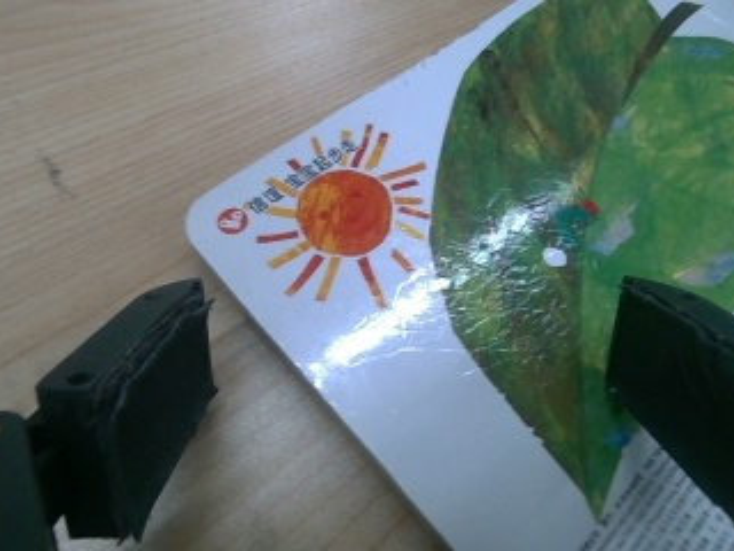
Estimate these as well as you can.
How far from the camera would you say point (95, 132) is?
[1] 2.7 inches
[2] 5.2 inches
[2] 5.2 inches

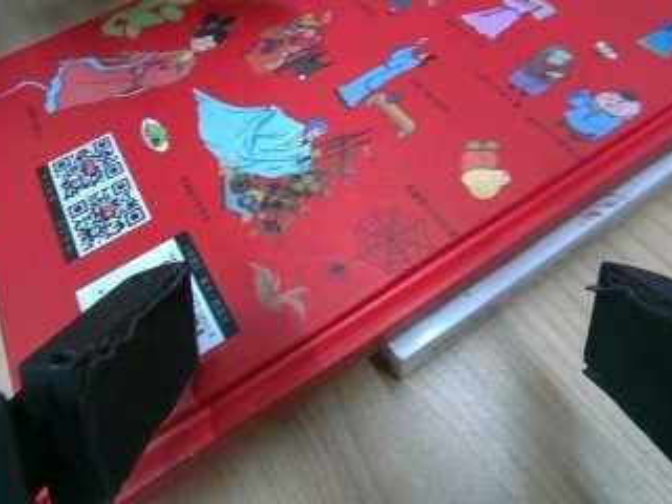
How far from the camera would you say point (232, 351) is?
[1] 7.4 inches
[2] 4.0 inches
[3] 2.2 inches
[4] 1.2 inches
[2] 4.0 inches

